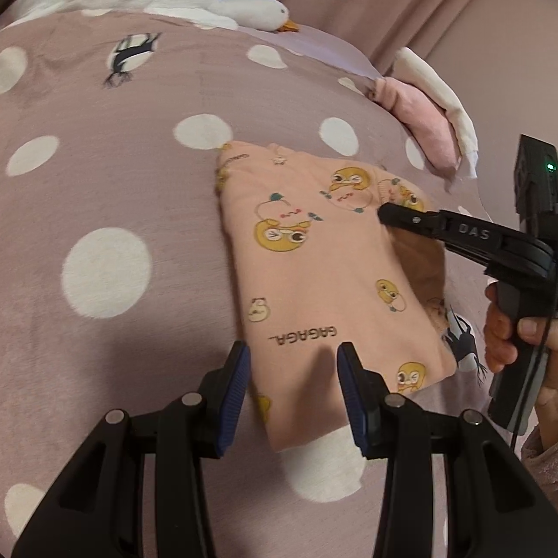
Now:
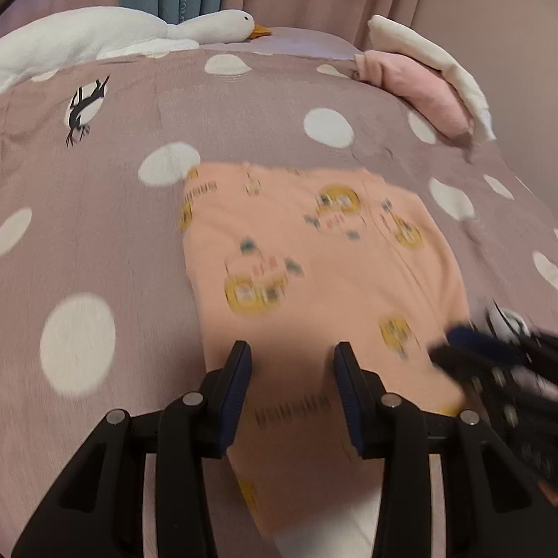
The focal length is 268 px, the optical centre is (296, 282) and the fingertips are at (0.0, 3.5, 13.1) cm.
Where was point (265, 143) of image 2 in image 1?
[286, 134]
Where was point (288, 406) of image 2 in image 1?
[304, 331]
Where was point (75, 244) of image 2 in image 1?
[109, 181]
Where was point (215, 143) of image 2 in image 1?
[246, 125]
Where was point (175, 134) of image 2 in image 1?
[213, 106]
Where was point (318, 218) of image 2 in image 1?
[329, 198]
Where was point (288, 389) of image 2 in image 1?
[305, 317]
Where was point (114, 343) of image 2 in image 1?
[148, 272]
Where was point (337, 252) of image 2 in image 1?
[347, 221]
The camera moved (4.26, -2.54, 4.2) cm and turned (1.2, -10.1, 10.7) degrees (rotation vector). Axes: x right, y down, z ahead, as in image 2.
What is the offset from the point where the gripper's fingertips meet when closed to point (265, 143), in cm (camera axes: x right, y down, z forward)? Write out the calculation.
Same point in image 1: (286, 134)
Lens distortion: noticeable, but triangulation still works here
Corrected for the turn = (286, 134) rotated by (-1.2, 10.1, -10.7) degrees = (306, 141)
Parallax in x = 306 − 265 = 41 px
Pixels from centre = 306 − 296 = 10 px
Depth = (focal length × move right − pixels from centre × move ahead) ÷ parallax = (268 × 4.26 − 10 × 4.2) ÷ 41 = (1141.68 − 42) ÷ 41 = 1099.68 ÷ 41 = 26.8 cm
Right of the camera ≈ -3.4 cm
Down from the camera ≈ -15.4 cm
From the fingertips = (right, down, depth) − fingertips = (-3.4, -15.4, 26.8) − (0.0, 3.5, 13.1) = (-3.4, -18.9, 13.7) cm
Between the fingers? no
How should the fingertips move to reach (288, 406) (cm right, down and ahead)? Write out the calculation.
Same point in image 1: (304, 331)
Lens distortion: small
Corrected for the turn = (304, 331) rotated by (-1.2, 10.1, -10.7) degrees = (362, 331)
Parallax in y = 331 − 406 = -75 px
Pixels from centre = 331 − 282 = 49 px
Depth = (focal length × move down − pixels from centre × move ahead) ÷ parallax = (268 × (-2.54) − 49 × 4.2) ÷ (-75) = (-680.72 − 205.8) ÷ (-75) = -886.52 ÷ (-75) = 11.8 cm
Right of the camera ≈ -0.4 cm
Down from the camera ≈ 5.9 cm
From the fingertips = (right, down, depth) − fingertips = (-0.4, 5.9, 11.8) − (0.0, 3.5, 13.1) = (-0.4, 2.4, -1.3) cm
Between the fingers? no
